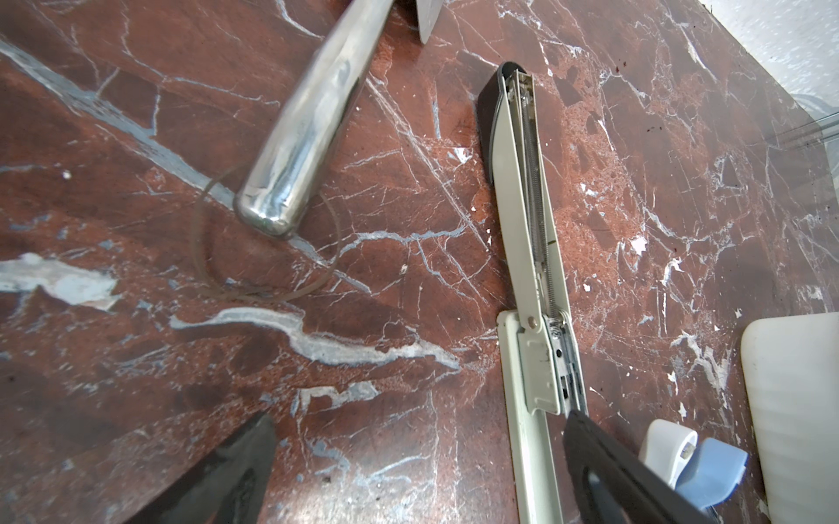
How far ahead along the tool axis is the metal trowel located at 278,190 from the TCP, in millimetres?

Still 48 mm.

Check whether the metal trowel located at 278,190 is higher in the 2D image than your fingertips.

Yes.

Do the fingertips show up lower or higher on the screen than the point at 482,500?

In the picture, the fingertips appear higher than the point at 482,500.

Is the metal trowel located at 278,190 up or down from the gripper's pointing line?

Go up.

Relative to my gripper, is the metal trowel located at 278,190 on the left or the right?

Left, that's it.

